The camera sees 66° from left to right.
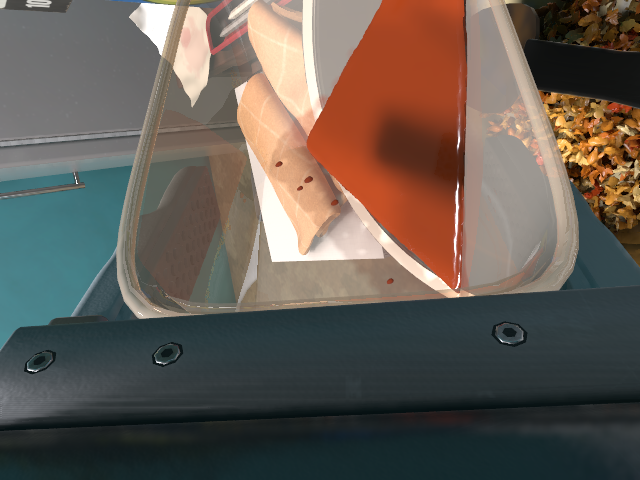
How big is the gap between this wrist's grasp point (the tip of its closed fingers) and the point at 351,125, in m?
0.043

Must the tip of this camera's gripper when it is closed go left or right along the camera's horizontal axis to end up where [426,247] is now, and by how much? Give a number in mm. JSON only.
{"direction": "right", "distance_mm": 31}

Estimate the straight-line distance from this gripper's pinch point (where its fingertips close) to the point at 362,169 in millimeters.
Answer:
37

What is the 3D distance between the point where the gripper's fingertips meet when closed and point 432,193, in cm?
3.4

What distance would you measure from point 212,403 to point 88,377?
0.83 inches

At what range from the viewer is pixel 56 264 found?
2071 millimetres

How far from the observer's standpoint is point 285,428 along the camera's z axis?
61 mm

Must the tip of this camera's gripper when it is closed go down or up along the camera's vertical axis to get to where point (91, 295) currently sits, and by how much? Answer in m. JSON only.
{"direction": "down", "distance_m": 0.033}

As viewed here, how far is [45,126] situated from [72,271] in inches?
41.49

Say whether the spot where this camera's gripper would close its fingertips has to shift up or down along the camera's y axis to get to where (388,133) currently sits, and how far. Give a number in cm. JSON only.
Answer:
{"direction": "up", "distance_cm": 2.0}

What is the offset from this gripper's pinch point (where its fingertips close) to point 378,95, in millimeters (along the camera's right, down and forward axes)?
(14, -34, 21)

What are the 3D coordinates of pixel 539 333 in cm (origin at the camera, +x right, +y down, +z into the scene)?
(3.1, 1.3, 6.9)

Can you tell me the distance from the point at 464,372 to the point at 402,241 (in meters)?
0.126

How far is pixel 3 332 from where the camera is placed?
1.959 meters

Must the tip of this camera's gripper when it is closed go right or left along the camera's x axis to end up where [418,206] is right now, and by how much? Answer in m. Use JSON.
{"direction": "right", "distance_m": 0.028}

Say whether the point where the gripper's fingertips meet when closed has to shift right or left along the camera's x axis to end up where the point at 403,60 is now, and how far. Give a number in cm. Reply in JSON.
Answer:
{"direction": "right", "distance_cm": 2.1}

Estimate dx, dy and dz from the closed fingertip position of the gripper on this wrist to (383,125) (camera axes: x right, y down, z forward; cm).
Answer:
(1.6, -2.3, 2.2)

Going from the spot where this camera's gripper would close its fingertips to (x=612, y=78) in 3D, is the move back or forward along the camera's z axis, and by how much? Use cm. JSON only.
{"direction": "forward", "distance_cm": 3.2}

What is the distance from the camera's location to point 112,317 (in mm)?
103

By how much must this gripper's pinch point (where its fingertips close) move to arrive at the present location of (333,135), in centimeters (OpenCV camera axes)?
(-0.3, -2.4, 4.4)
